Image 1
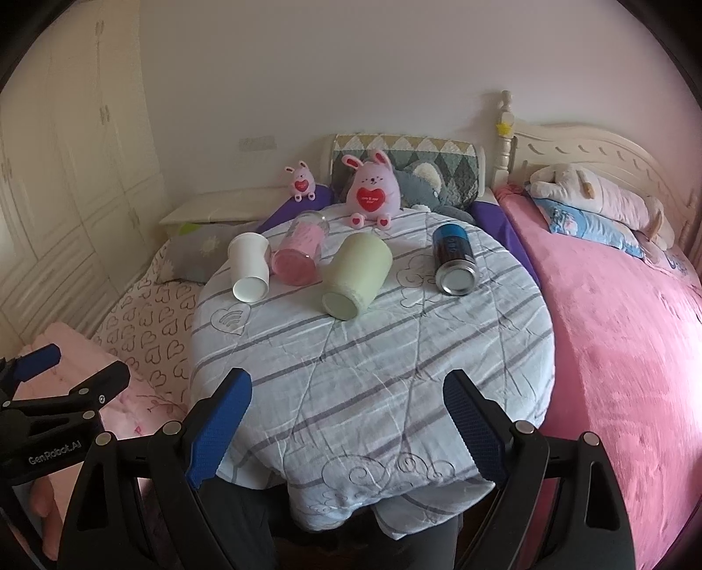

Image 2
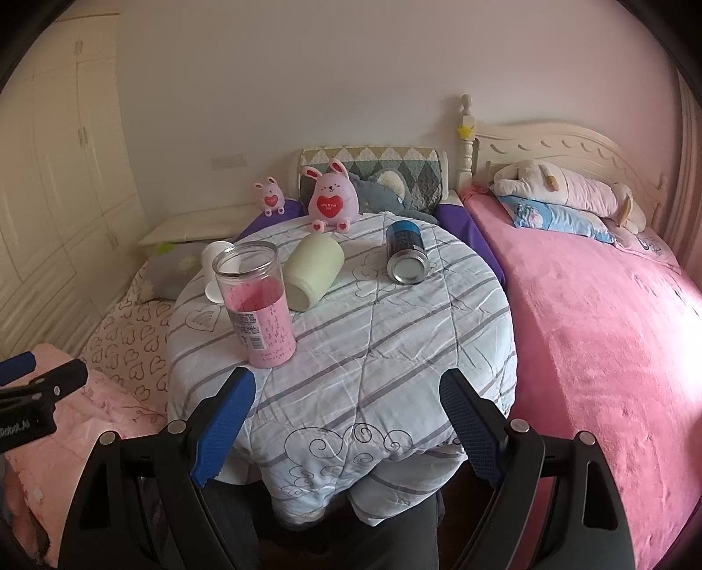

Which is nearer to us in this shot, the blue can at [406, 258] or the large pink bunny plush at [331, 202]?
The blue can
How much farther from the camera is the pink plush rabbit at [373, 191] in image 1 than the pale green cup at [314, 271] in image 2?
143mm
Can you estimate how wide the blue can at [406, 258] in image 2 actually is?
57mm
